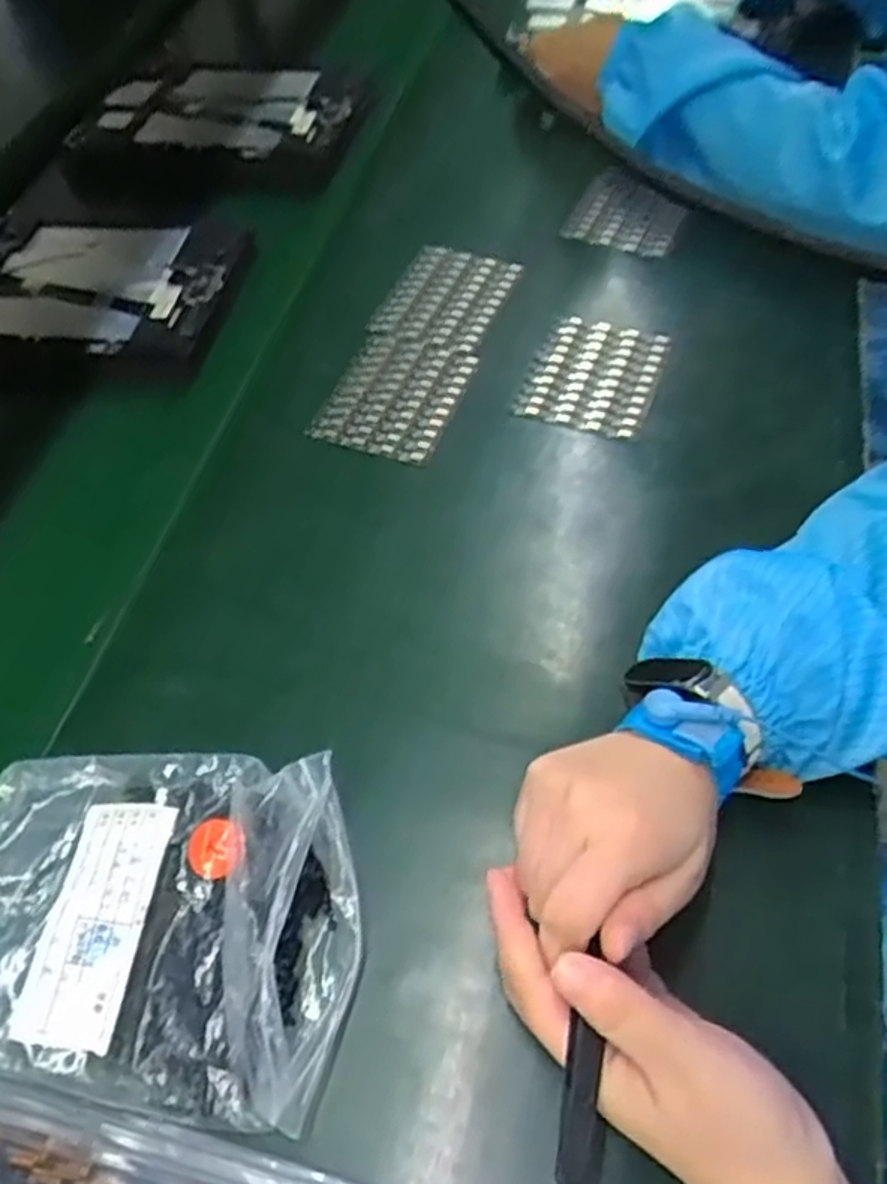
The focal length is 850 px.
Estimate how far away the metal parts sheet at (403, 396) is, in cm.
54.5
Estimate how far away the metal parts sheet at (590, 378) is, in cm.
54.0
